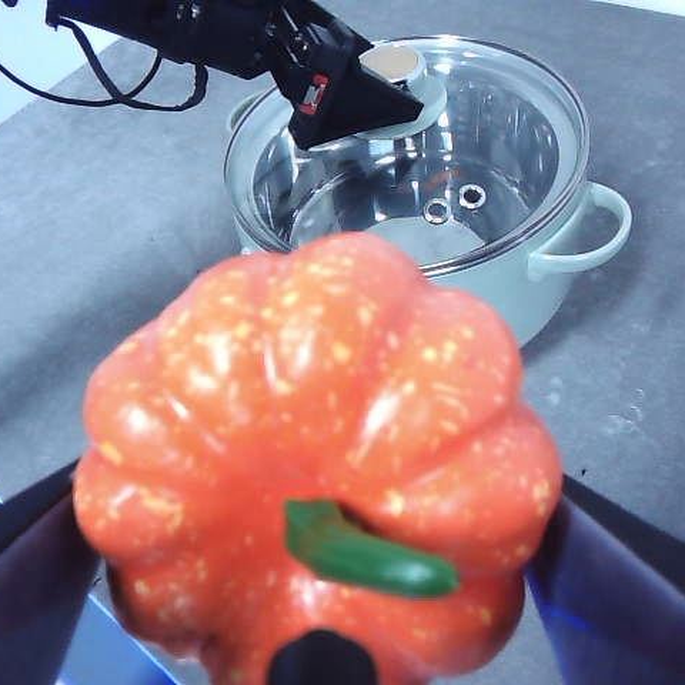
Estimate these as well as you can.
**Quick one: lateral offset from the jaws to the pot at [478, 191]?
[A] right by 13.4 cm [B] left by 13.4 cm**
A

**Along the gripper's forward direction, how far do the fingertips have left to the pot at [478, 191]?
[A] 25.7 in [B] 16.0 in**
B

